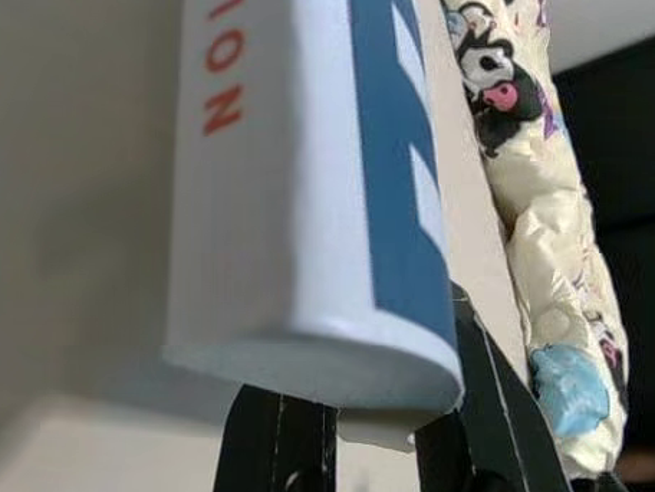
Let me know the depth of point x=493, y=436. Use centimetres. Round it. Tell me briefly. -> From where the picture was taken, point x=493, y=436 is about 7 cm away.
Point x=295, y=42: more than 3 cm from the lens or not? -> yes
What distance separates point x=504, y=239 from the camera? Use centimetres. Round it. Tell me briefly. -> Point x=504, y=239 is at a depth of 71 cm.
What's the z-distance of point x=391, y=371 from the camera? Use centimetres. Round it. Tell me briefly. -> Seen from the camera, point x=391, y=371 lies at a depth of 6 cm.
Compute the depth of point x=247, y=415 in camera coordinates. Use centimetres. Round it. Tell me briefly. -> Relative to the camera, point x=247, y=415 sits at a depth of 7 cm.
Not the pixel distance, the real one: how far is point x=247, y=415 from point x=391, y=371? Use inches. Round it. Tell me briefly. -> Going straight from point x=247, y=415 to point x=391, y=371 covers 1 in.
